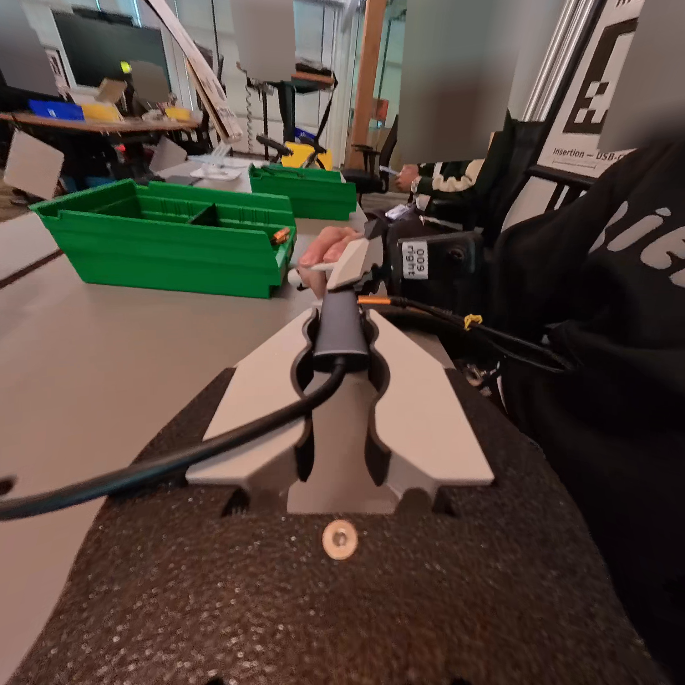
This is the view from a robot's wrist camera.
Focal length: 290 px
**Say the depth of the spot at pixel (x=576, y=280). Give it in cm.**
34.9 cm

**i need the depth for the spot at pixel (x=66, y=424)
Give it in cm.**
23.9 cm

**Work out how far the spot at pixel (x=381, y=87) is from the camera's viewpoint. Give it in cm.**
475.4 cm

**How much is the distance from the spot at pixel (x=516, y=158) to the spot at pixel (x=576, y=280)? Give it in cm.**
111.4 cm

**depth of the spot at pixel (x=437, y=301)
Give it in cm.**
39.6 cm

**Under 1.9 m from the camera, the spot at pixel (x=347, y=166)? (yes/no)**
no

